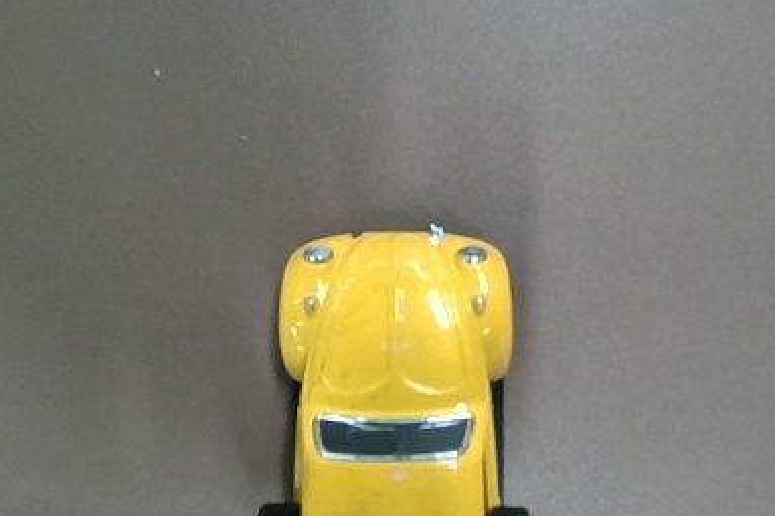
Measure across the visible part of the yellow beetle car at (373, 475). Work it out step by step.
Actual size ≈ 3.8 cm
Endpoints: (296, 475), (498, 475)
Apparent size = 498 - 296 = 202 px
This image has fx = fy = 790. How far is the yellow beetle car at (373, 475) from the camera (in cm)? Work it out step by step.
Distance = focal length · actual size / apparent size = 790 · 3.8 / 202 = 14.9 cm
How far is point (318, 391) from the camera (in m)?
0.145
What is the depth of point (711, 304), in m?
0.180
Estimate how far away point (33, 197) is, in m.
0.167
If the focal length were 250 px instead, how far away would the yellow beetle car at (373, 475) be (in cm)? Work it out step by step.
Distance = focal length · actual size / apparent size = 250 · 3.8 / 202 = 4.7 cm
